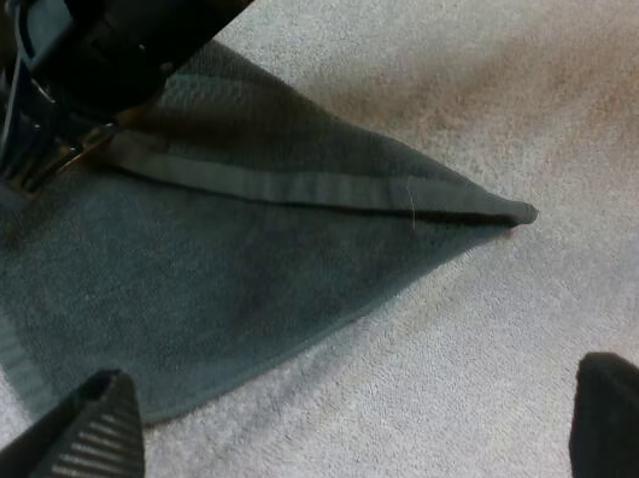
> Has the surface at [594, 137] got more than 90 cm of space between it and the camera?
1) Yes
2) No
2
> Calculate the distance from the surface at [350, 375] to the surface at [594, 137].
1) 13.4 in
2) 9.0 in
2
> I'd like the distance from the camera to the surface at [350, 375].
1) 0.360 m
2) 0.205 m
1
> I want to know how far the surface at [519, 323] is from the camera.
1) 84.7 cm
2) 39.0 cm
2
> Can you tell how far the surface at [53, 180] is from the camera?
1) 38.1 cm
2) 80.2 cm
1
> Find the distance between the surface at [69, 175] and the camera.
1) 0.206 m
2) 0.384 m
2
